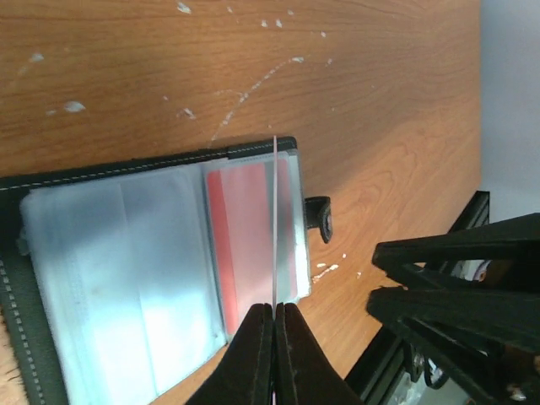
how far away is the surface at [181, 48] from the camera in this shot
[inches] Roughly is fine. Answer: 6
The surface at [429, 124] — depth? [inches] Roughly is fine. Answer: 15
Are the camera and the surface at [510, 354] separated by more than 8.6 inches? True or false? Answer: false
how far is it the surface at [302, 249] to the surface at [510, 354]
[inches] Roughly is fine. Answer: 4
Could you estimate how far the surface at [302, 249] is from the camera? [inches] Roughly is fine. Answer: 8
distance the surface at [181, 48] and the surface at [429, 124]
[inches] Roughly is fine. Answer: 13
